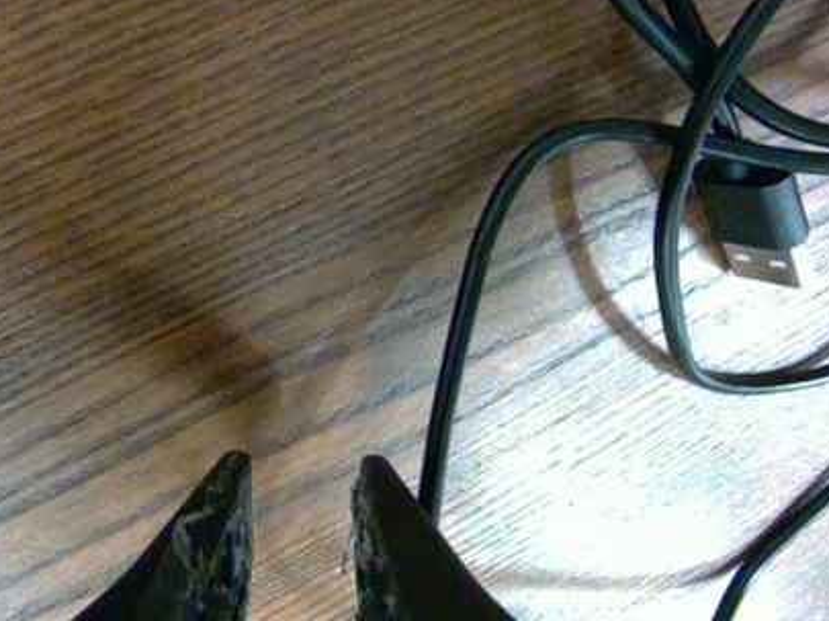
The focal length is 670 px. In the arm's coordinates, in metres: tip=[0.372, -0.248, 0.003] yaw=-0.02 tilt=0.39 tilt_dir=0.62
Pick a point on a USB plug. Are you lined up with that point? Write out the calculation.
USB plug: pixel (760, 234)
Where the gripper would land: (289, 446)
Offset right in the picture ≈ 0.084 m
Offset up in the picture ≈ 0.032 m
Picture right, in the arm's axes = (cos(yaw), sin(yaw)) = (cos(-0.02), sin(-0.02)) = (1.000, -0.020)
Picture up, in the arm's axes = (-sin(yaw), cos(yaw)) = (0.020, 1.000)
Move = offset right × picture right + offset up × picture up = 0.084 × (1.000, -0.020) + 0.032 × (0.020, 1.000) = (0.085, 0.030) m
New position = tip + move = (0.372, -0.248) + (0.085, 0.030) = (0.457, -0.218) m
Length of the move = √(0.085² + 0.030²) = 0.090 m
Lined up (within 0.02 m)? 0.090 ≥ 0.02, so no
